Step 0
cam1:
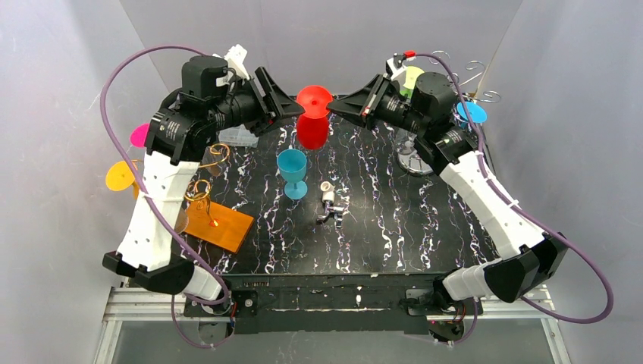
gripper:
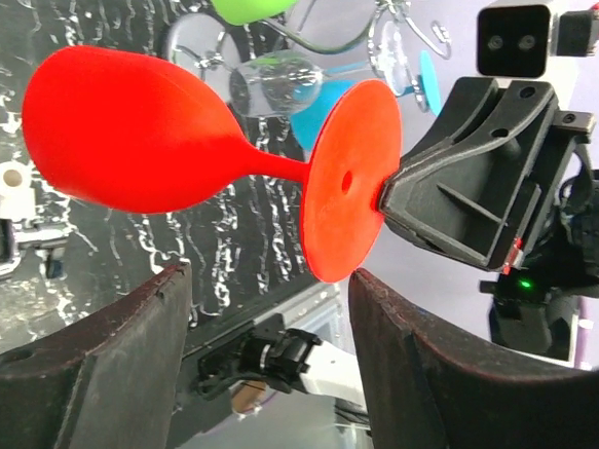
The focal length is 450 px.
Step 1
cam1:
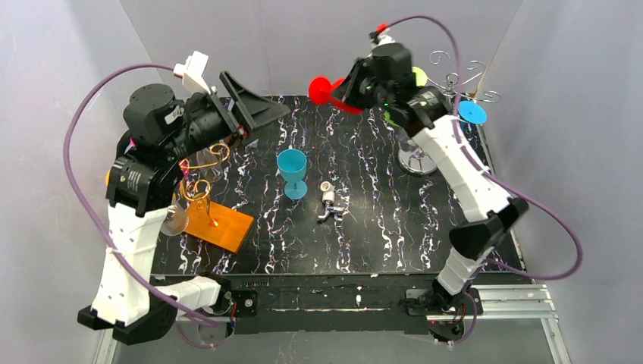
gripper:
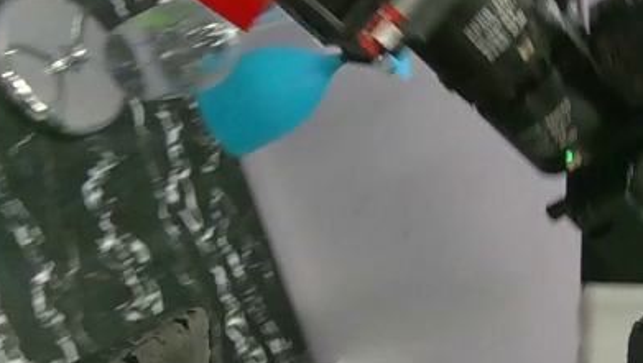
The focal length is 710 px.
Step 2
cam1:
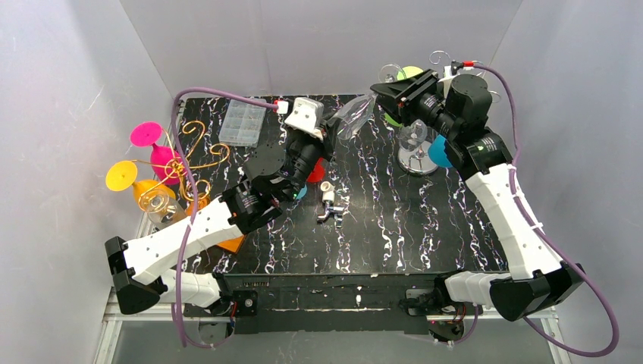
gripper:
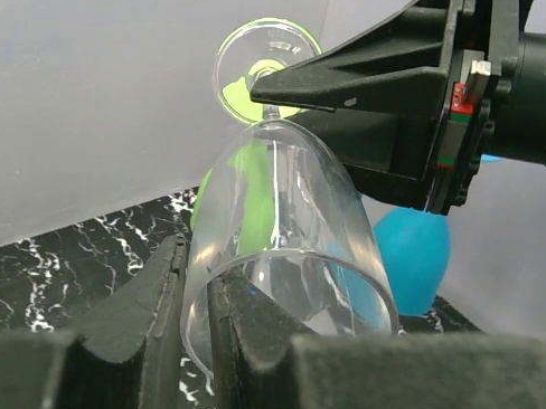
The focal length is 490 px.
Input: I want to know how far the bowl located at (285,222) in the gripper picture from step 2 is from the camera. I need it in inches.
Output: 5.4
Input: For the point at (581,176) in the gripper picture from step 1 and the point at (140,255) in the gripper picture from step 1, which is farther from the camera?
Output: point at (140,255) in the gripper picture from step 1
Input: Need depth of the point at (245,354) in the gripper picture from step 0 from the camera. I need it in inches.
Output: 27.6
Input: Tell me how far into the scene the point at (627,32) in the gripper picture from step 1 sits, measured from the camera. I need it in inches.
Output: 11.2
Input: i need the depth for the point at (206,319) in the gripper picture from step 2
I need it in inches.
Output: 5.4
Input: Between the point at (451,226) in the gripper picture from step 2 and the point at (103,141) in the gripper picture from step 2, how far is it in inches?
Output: 21.2
